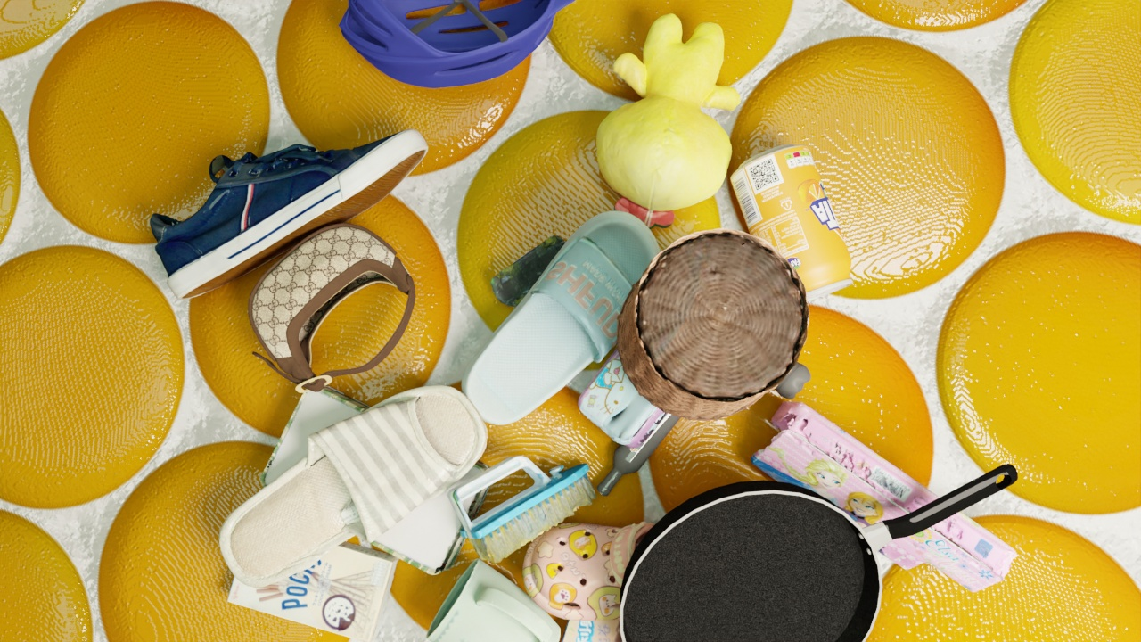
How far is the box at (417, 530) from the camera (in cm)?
80.2
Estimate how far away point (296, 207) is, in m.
0.754
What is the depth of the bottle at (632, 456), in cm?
79.4
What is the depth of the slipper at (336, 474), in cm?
75.4
